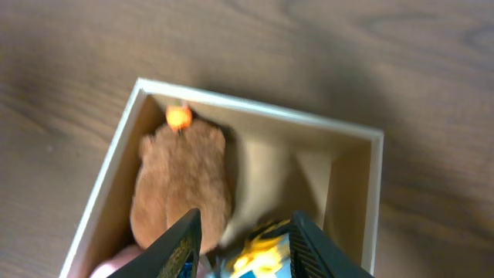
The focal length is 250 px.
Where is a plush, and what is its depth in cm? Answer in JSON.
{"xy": [181, 184], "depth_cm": 17.3}
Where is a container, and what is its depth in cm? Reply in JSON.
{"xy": [304, 157], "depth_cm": 27.6}
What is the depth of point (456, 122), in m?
0.291
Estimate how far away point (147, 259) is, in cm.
6.3
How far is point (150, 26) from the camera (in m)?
0.321
